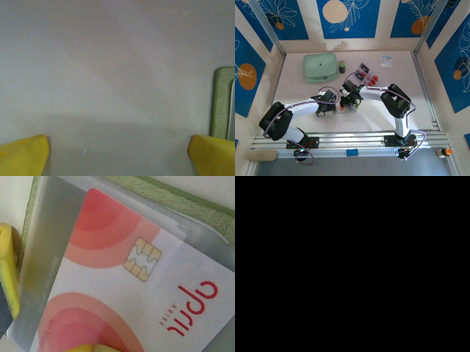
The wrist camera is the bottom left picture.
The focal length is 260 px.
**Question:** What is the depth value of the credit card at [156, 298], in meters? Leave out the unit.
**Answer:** 0.087

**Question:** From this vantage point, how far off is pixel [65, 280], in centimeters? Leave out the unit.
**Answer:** 10.7

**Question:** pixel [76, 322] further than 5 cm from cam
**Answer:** Yes.

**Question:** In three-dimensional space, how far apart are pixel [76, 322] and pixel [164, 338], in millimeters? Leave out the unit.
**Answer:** 38

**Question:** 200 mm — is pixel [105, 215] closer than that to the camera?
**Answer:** Yes.

